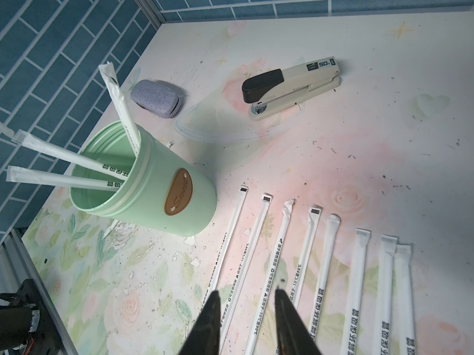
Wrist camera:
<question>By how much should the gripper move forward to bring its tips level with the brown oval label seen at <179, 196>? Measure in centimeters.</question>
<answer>Approximately 15.4 centimeters.</answer>
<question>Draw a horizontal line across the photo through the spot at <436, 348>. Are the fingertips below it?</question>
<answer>No.</answer>
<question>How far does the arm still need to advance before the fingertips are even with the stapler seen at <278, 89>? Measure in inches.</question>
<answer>Approximately 11.1 inches.</answer>
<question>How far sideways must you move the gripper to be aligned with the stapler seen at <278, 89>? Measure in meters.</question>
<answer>Right: 0.054 meters.</answer>
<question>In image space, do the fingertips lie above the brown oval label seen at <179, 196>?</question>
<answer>No.</answer>
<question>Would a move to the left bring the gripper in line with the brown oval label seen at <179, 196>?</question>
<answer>Yes.</answer>
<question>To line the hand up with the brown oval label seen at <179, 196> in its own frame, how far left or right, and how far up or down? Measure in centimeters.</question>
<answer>Left: 8.1 centimeters; down: 3.7 centimeters.</answer>
